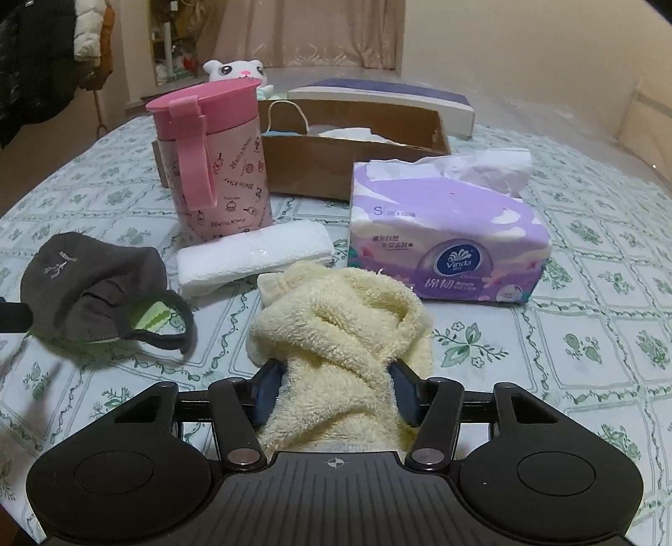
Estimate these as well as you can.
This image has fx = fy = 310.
(1) Estimate the distance from the camera to the spot at pixel 488,279. Use centimeters. Leave out the unit.
Solution: 18.8
(2) Tell me the distance from the viewpoint to the spot at pixel 313,498. Use centimeters. Leave out the unit.
Solution: 4.9
(3) 10 cm: is the spot at pixel 226,261 farther than that from the camera? Reply YES or NO.
Solution: YES
(4) Report the depth value at the spot at pixel 416,293. Use centimeters. Leave out the unit.
Solution: 20.0
